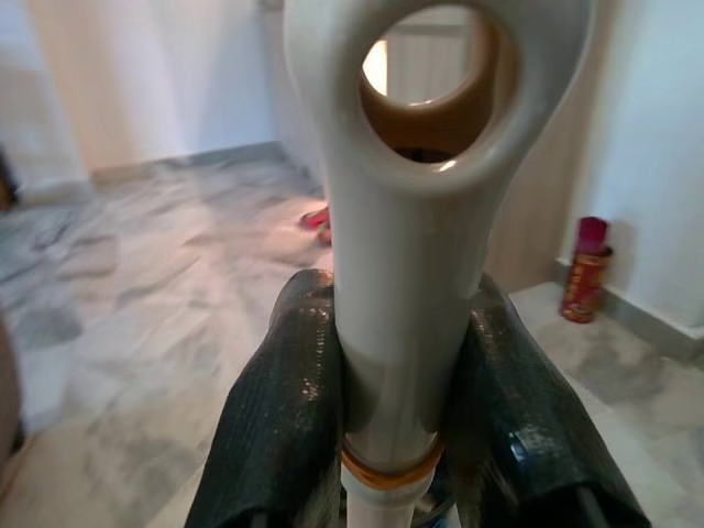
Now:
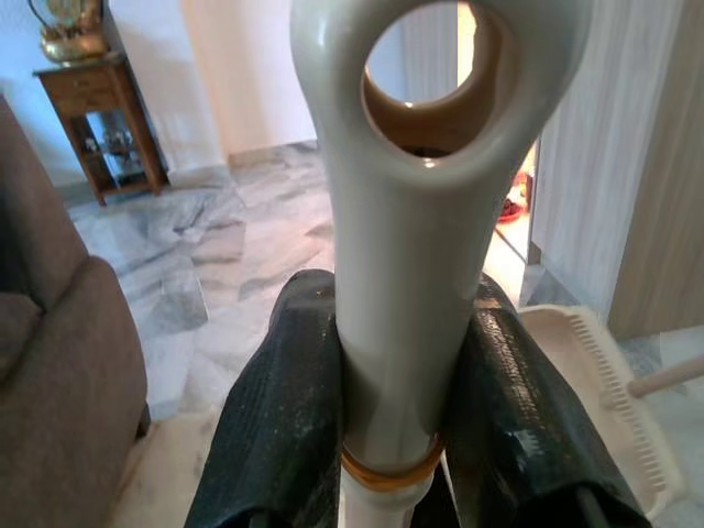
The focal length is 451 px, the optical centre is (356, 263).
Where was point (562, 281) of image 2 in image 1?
hidden
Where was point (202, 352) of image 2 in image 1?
[81, 361]
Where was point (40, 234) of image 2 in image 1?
out of view
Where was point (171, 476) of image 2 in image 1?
[56, 478]
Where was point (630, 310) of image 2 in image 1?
hidden
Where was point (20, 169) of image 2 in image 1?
out of view
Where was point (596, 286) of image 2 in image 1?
hidden
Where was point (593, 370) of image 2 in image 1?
hidden
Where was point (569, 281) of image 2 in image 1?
hidden
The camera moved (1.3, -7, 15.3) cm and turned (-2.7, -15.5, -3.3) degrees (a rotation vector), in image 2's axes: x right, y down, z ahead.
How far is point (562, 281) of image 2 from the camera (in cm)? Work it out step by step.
In image 1: hidden, so can't triangulate
Estimated depth ≈ 123.3 cm
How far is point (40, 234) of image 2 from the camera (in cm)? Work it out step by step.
In image 1: out of view, so can't triangulate
Estimated depth ≈ 78.5 cm
